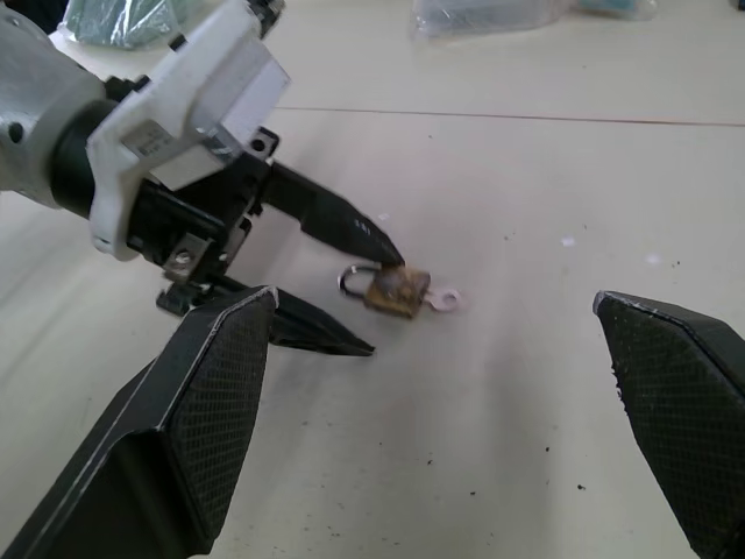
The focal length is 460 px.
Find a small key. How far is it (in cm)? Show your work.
Location: (399, 290)
Edge pixels: (340, 276), (459, 306)
Size in pixels = √((459 - 340)² + (306 - 276)²) = 123 px
Physical size ≈ 5.7 cm
Distance from the camera = focal length · physical size / size in pixels = 460 · 5.7 / 123 = 21.3 cm
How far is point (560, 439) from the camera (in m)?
0.151
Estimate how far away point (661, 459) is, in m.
0.076
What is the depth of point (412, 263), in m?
0.216
